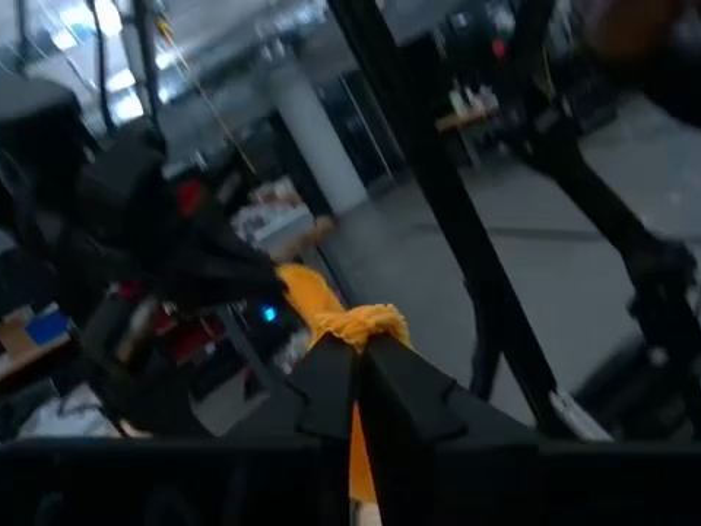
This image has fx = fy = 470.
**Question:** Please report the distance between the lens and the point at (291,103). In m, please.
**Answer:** 5.26 m.

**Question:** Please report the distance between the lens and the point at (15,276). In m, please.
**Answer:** 4.02 m.

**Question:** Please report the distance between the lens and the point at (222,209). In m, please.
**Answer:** 0.34 m.

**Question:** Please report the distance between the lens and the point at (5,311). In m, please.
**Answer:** 3.98 m.

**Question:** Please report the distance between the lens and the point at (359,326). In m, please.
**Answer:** 0.10 m.

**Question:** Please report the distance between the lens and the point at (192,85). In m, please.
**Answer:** 4.82 m.

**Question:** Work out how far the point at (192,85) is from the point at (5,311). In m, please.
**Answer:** 2.82 m.

